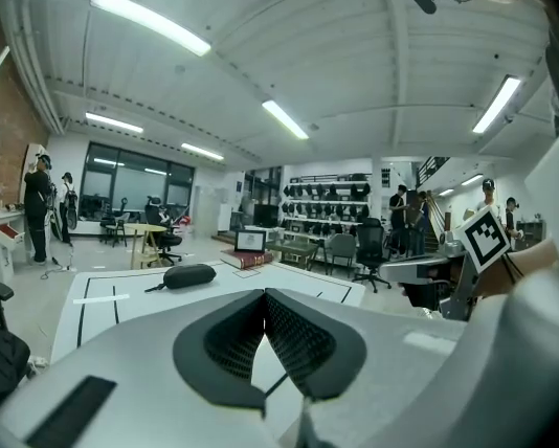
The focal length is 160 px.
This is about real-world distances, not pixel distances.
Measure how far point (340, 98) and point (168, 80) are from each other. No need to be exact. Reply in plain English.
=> A string stretched from point (340, 98) to point (168, 80) would measure 2.7 m.
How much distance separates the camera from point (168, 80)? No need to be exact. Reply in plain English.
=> Point (168, 80) lies at roughly 1.4 m from the camera.
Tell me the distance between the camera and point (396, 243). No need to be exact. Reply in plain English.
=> The image puts point (396, 243) at a depth of 3.2 m.
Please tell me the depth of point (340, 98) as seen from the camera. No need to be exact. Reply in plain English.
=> Point (340, 98) sits 1.9 m from the camera.
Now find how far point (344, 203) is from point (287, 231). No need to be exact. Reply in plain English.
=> The vector from point (287, 231) to point (344, 203) has a length of 1.5 m.
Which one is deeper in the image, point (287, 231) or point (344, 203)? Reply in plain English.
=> Comparing how far point (344, 203) and point (287, 231) are from the camera, the farther is point (287, 231).
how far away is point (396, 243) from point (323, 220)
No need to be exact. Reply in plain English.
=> The vector from point (323, 220) to point (396, 243) has a length of 1.8 m.
